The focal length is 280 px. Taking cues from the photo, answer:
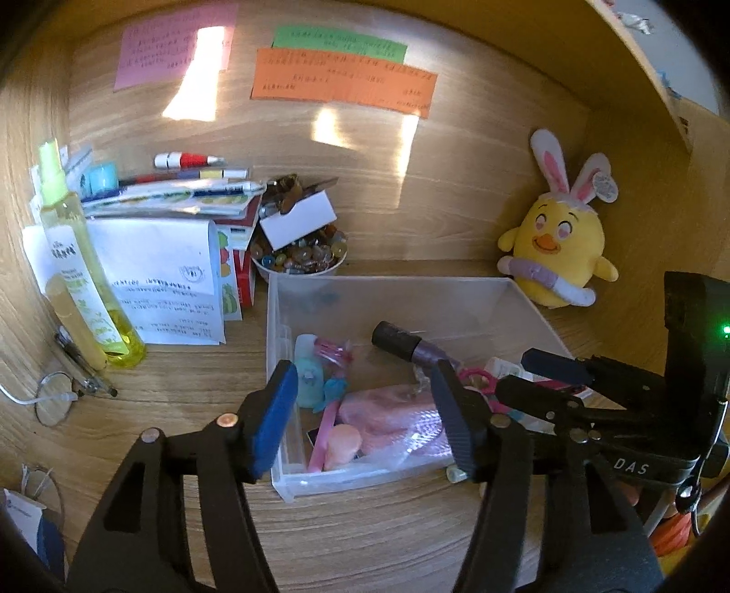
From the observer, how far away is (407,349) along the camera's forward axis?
0.247 meters

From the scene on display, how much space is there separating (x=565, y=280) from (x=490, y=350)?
0.496ft

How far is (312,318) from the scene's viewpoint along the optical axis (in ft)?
0.841

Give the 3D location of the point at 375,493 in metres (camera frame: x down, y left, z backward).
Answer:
(0.145, -0.008, -0.169)

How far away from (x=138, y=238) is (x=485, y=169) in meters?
0.420

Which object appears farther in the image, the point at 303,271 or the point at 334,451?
the point at 303,271

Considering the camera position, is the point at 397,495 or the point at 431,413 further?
the point at 397,495

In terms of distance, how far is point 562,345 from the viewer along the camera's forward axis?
21.6cm

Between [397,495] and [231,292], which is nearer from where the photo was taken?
[397,495]

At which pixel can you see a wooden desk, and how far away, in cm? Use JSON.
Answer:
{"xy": [192, 392], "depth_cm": 20.1}

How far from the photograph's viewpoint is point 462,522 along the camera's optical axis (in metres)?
0.152

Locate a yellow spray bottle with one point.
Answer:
(82,274)

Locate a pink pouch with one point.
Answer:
(388, 411)

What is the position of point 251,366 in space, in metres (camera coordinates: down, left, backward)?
(0.065, 0.104, -0.237)

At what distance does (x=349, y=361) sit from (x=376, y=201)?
0.210m

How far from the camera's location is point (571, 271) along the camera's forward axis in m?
0.313

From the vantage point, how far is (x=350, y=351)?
0.871 feet

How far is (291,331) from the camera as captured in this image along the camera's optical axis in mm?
261

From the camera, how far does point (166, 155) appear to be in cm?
22.6

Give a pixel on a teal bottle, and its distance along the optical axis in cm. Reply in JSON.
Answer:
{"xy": [308, 379], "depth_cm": 22.2}

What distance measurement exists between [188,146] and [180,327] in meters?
0.200
